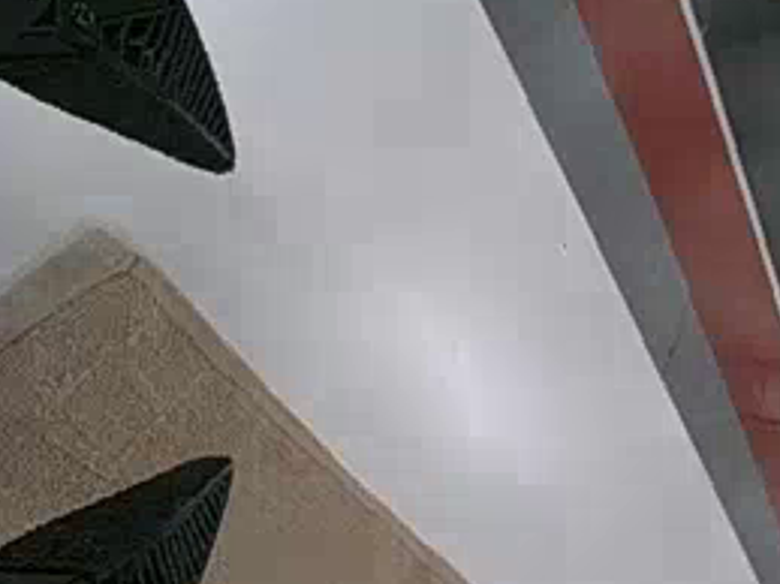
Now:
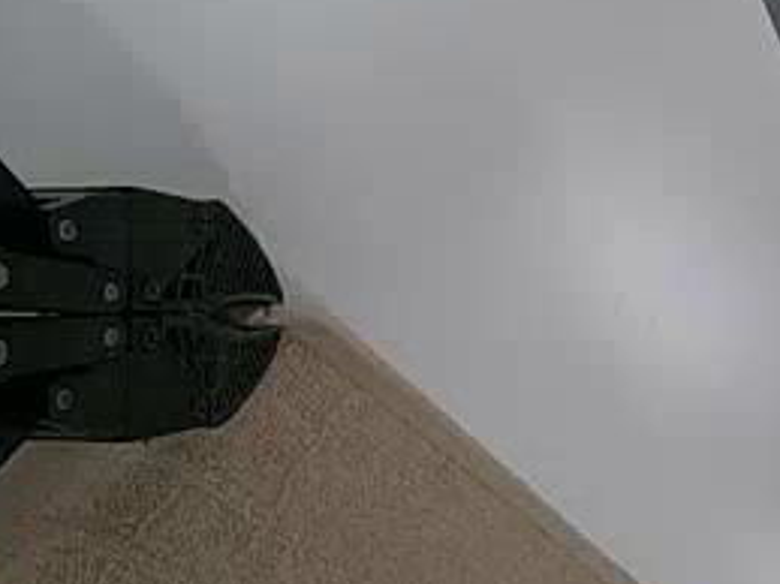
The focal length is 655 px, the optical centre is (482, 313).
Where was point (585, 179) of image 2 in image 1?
[380, 215]
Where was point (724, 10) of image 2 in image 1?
[486, 100]
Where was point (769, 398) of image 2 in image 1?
[542, 407]
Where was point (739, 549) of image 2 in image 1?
[526, 537]
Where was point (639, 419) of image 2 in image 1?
[433, 417]
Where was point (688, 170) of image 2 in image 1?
[464, 216]
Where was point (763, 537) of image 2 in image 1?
[546, 527]
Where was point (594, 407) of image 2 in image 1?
[394, 404]
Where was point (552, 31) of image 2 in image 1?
[350, 100]
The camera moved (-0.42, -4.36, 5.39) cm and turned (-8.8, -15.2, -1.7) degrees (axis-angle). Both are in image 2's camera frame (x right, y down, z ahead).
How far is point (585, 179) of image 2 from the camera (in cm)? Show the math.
Match in image 1: (380, 215)
Lens distortion: small
Corrected for the turn = (380, 215) rotated by (8.8, 15.2, 1.7) degrees = (559, 109)
Disparity in y = 109 - 179 = -70 px
Pixels from centre = 109 - 313 = -204 px
Depth = (focal length * move down - pixels from centre * move ahead) / disparity = (655 * (-4.36) - (-204) * 5.39) / (-70) = (-2855.8 - (-1099.56)) / (-70) = -1756.24 / (-70) = 25.1 cm
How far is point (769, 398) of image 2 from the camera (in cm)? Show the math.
Match in image 1: (542, 407)
Lens distortion: small
Corrected for the turn = (542, 407) rotated by (8.8, 15.2, 1.7) degrees = (723, 312)
Disparity in y = 312 - 398 = -86 px
Pixels from centre = 312 - 313 = -1 px
Depth = (focal length * move down - pixels from centre * move ahead) / disparity = (655 * (-4.36) - (-1) * 5.39) / (-86) = (-2855.8 - (-5.39)) / (-86) = -2850.41 / (-86) = 33.1 cm
